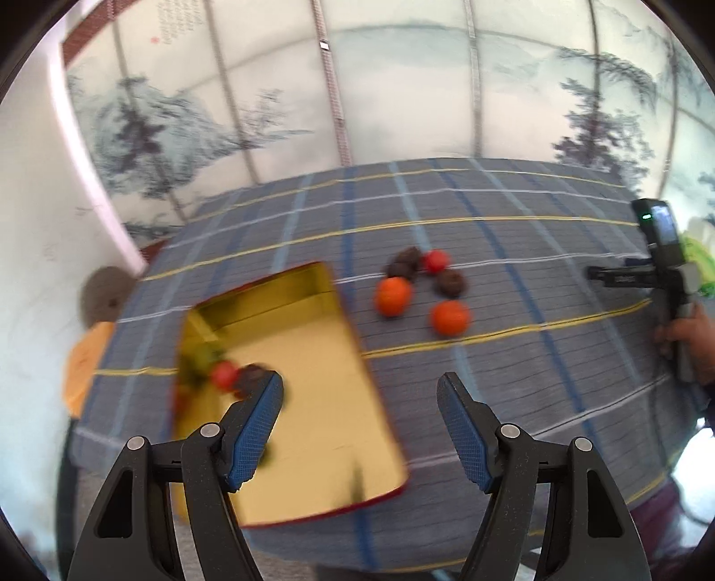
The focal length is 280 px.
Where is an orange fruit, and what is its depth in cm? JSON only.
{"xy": [393, 293], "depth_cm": 26.6}
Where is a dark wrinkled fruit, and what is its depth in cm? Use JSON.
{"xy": [450, 283], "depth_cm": 28.4}
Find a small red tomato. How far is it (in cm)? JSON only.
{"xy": [224, 374], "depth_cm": 23.2}
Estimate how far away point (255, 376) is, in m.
0.230
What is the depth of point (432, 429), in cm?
20.3
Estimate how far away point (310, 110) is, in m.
0.794
